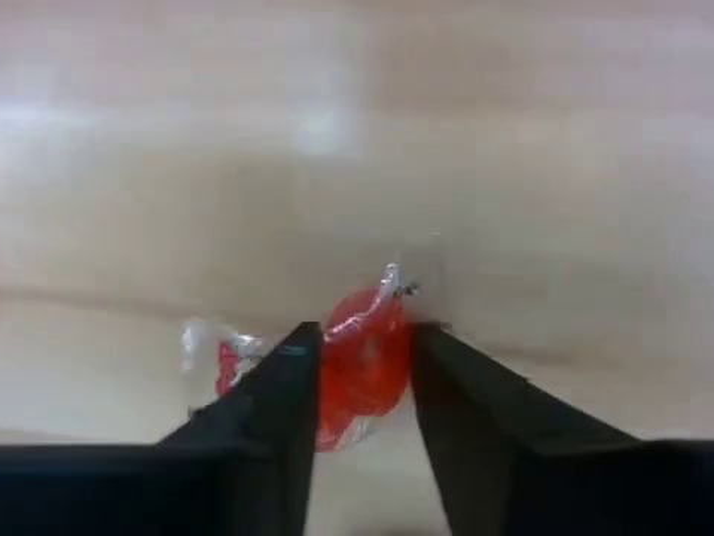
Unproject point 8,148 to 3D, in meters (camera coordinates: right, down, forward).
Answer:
(-0.064, -0.022, 0.085)

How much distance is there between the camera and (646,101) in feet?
0.25

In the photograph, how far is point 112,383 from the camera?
4.06 inches

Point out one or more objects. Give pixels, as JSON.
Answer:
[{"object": "clear wrapper", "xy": [363, 365]}]

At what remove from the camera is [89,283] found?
0.09 m

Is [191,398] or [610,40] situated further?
[191,398]

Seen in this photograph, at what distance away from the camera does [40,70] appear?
8.2 cm

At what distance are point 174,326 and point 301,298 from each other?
0.03m

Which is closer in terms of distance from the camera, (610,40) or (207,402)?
(610,40)

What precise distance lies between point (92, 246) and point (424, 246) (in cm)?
6.3

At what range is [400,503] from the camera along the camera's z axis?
0.11 meters

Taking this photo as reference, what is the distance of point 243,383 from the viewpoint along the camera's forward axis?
7.4 cm

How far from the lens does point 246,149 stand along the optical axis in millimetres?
82

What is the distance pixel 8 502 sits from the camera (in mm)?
32

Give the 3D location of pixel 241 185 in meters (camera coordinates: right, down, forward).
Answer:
(-0.020, -0.015, 0.084)

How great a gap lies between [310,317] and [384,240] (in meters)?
0.02

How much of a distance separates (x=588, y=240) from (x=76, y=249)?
0.310 feet
